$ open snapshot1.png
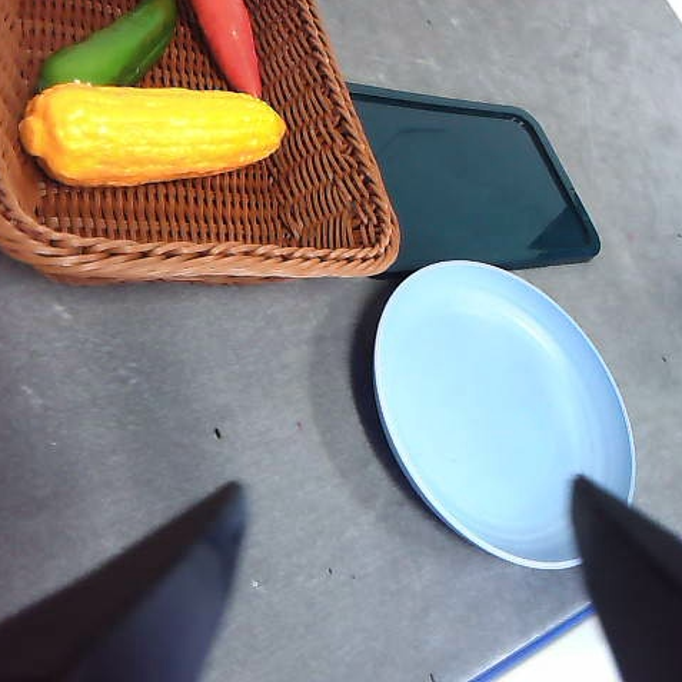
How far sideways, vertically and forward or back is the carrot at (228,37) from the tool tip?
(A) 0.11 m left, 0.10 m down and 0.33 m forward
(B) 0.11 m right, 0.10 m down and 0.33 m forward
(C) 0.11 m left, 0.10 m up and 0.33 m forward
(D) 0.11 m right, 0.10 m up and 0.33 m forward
C

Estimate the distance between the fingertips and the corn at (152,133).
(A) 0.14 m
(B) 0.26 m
B

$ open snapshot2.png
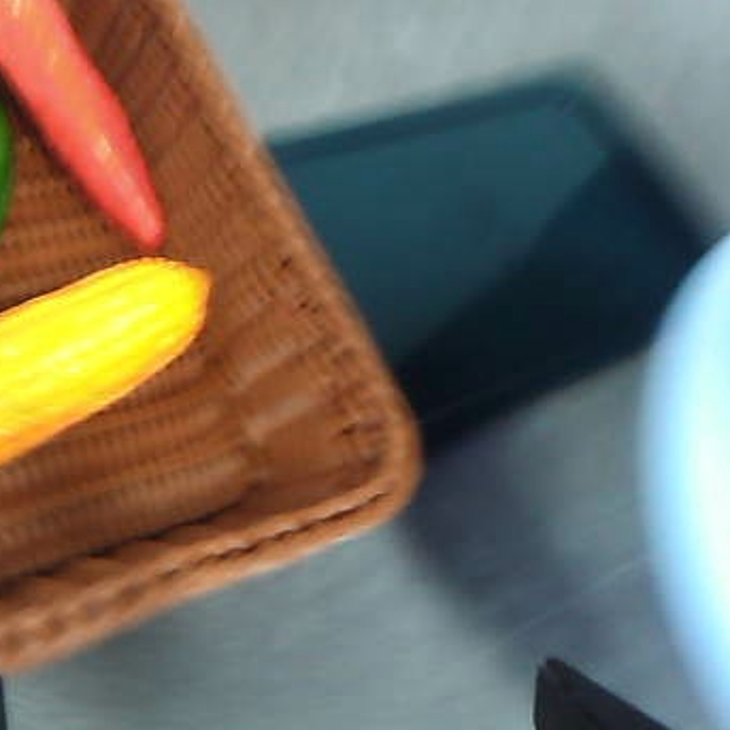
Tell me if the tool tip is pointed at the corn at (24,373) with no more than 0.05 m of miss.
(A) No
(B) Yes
A

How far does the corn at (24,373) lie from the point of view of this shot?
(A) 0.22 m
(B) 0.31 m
B

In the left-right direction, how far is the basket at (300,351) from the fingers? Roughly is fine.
0.01 m right.

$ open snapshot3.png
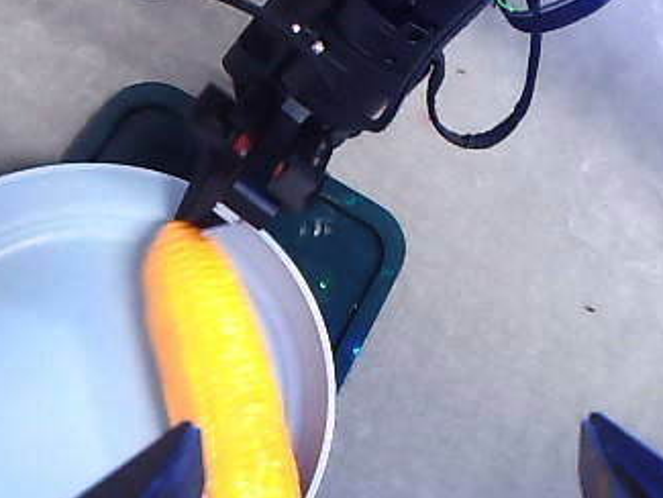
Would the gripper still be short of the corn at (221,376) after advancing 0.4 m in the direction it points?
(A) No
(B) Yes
A

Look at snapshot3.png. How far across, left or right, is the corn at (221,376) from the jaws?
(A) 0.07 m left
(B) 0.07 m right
A

